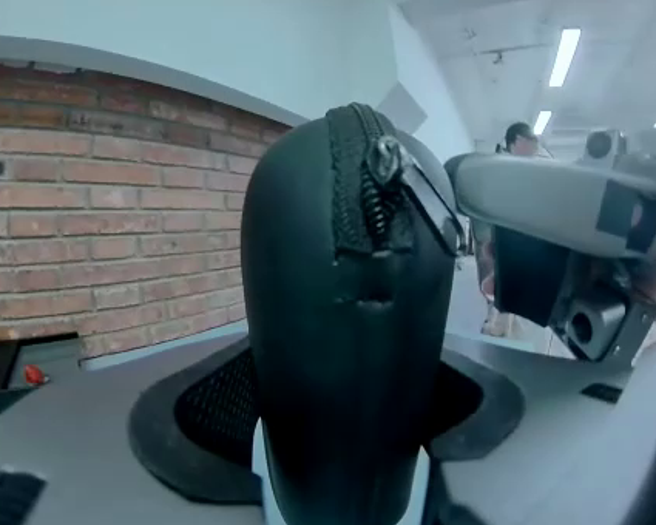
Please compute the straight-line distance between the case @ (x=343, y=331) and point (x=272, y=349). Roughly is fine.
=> around 28 mm
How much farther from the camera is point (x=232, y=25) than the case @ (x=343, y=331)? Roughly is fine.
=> around 329 mm
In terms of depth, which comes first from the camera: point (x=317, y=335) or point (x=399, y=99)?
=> point (x=317, y=335)
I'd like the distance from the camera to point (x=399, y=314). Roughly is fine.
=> around 66 mm
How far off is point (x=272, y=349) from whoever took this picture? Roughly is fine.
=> around 79 mm
